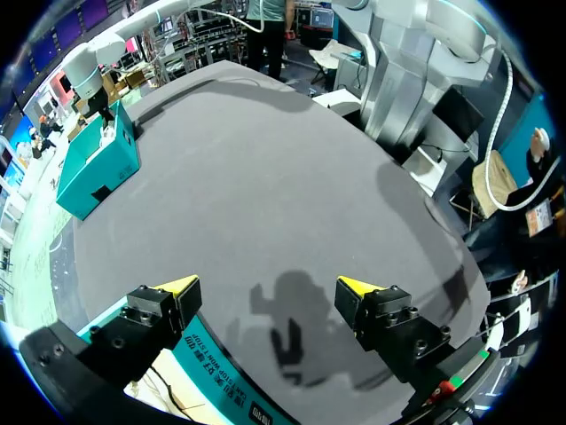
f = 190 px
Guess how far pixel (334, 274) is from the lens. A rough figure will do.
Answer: ~33 cm
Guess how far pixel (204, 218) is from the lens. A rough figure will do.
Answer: ~37 cm
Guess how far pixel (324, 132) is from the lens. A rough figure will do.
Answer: ~49 cm
